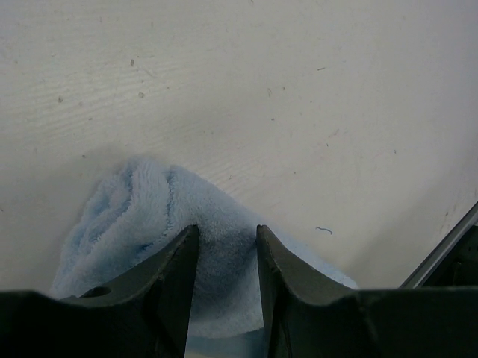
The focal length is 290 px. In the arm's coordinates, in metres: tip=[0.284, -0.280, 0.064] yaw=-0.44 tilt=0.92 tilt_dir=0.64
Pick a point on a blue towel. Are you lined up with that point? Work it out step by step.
Blue towel: at (142, 205)
Where the gripper would land if lowered straight down: (224, 228)
Offset right in the picture ~ -0.039 m
Offset up in the picture ~ 0.014 m
Picture right, in the arm's axes = (cos(yaw), sin(yaw)) = (cos(-0.44), sin(-0.44)) = (0.905, -0.426)
Picture up, in the arm's axes = (-sin(yaw), cos(yaw)) = (0.426, 0.905)
Move = offset right * picture right + offset up * picture up = -0.039 * (0.905, -0.426) + 0.014 * (0.426, 0.905) = (-0.029, 0.029) m
Goal = tip + move = (0.284, -0.280) + (-0.029, 0.029) = (0.255, -0.251) m
Distance to move = sqrt((-0.029)**2 + 0.029**2) = 0.041 m
Lined up (within 0.02 m)? 0.041 >= 0.02, so no
